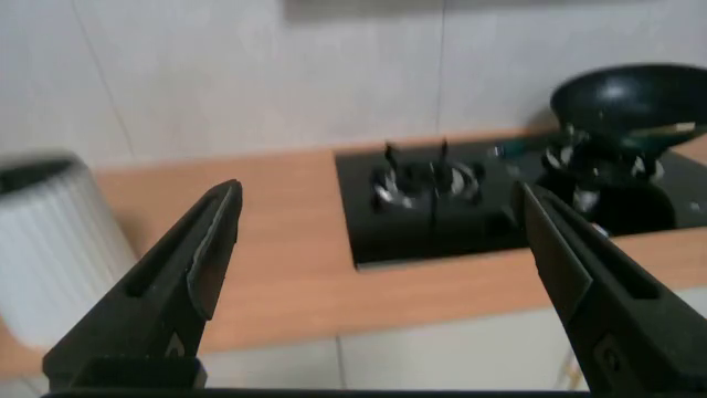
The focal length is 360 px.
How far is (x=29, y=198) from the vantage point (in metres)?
0.369

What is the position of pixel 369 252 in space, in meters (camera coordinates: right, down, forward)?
(0.029, 0.080, 0.530)

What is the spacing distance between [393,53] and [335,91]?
165 mm

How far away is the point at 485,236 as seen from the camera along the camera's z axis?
1.820ft

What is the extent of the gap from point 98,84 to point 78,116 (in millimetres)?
101

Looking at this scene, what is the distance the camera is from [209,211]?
0.329ft

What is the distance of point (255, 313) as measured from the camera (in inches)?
17.40

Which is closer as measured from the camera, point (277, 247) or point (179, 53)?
point (277, 247)

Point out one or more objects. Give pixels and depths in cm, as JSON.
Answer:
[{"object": "holder", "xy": [50, 254], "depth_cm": 39.7}]

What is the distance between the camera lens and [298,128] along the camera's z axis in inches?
36.41

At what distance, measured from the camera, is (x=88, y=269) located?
0.438m

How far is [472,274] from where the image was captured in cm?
48.9

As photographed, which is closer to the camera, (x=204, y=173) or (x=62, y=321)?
(x=62, y=321)

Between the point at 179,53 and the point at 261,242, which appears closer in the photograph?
the point at 261,242

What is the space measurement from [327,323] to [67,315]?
31.2 centimetres

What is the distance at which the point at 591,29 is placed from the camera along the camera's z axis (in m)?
0.881

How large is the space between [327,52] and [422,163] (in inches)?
13.69

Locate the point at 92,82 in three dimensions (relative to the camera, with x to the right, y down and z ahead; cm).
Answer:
(-57.7, -26.0, 80.2)
